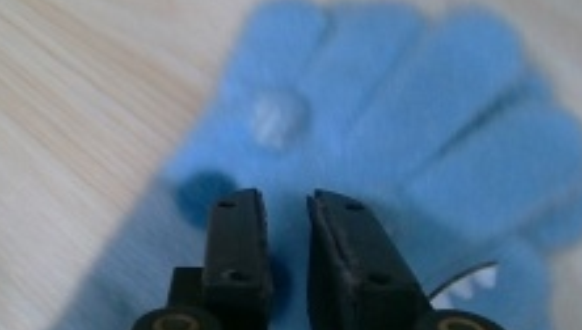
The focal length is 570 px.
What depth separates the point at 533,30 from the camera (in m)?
0.14

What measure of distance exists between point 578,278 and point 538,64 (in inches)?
1.92

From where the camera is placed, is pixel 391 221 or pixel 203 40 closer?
pixel 391 221

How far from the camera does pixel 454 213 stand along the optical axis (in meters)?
0.10

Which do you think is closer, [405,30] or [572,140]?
[405,30]

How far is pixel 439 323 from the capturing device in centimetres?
6.8

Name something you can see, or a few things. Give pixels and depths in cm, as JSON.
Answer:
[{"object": "light blue fleece glove", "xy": [386, 161], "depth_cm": 9.9}]

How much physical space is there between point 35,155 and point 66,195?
0.57 inches

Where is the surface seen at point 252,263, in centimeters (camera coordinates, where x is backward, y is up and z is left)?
(-7.4, -1.3, 0.5)

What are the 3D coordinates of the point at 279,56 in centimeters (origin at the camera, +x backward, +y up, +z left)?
(-11.2, 2.1, 0.3)

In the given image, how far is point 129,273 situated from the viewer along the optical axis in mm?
118

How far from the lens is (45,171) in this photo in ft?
0.47

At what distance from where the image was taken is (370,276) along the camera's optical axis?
72 mm

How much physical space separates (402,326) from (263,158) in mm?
41

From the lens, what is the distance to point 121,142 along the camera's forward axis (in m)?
0.14

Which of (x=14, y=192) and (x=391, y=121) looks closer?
(x=391, y=121)

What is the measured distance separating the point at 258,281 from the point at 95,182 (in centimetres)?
8.6

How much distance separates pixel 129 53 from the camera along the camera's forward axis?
5.82 inches
